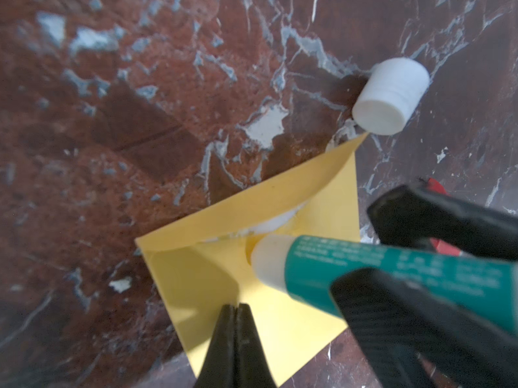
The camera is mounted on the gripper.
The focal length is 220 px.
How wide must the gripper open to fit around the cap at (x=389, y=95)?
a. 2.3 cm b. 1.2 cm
a
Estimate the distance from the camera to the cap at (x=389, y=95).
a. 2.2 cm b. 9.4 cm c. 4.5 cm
b
